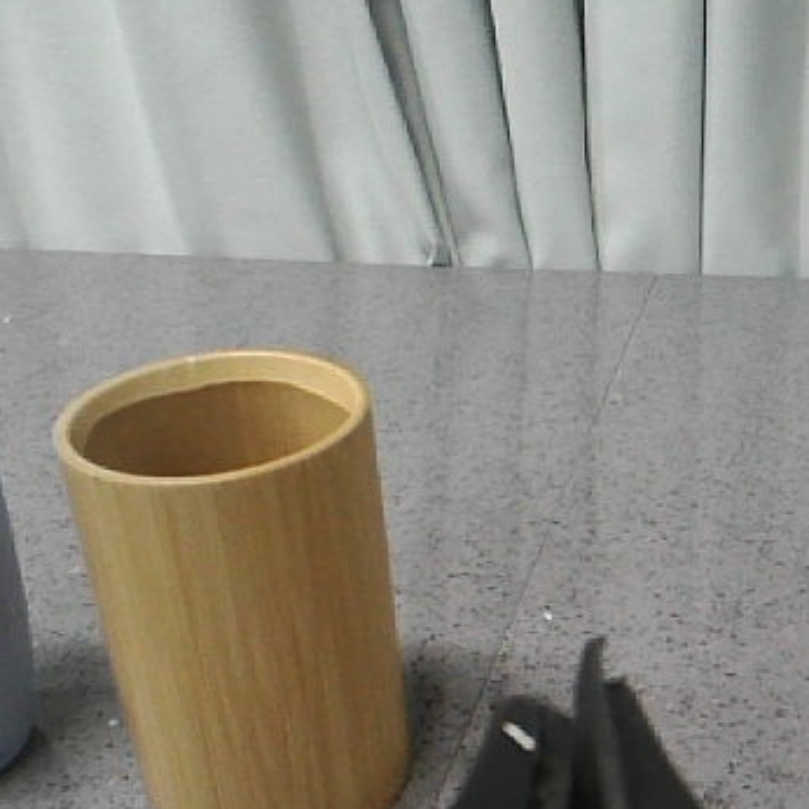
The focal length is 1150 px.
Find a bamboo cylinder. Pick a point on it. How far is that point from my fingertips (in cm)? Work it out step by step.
Where the fingertips would meet: pixel (576, 782), depth ≈ 11.7 cm
Bamboo cylinder: pixel (223, 492), depth ≈ 27.8 cm
Forward = object depth − fingertip depth = 27.8 − 11.7 = 16.1 cm
Right of the fingertips ≈ -8.1 cm
Down from the fingertips ≈ -2.6 cm
Straight-line distance = √(forward² + right² + down²) = √(16.1² + (-8.1)² + (-2.6)²) = 18.2 cm
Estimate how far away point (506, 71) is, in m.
0.746
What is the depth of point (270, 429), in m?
0.348
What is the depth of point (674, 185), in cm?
75.6
